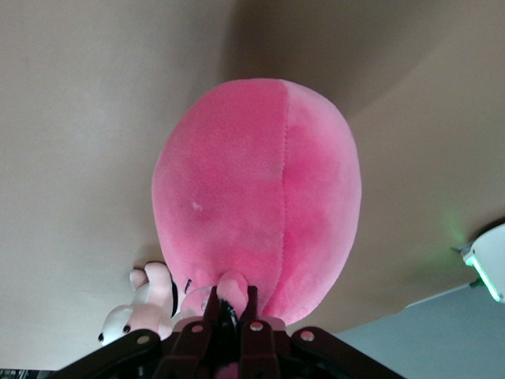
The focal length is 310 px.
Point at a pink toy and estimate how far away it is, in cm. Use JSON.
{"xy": [256, 183], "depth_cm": 15.2}
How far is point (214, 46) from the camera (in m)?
0.257
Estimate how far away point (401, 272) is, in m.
0.629
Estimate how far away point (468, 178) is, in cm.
39.7
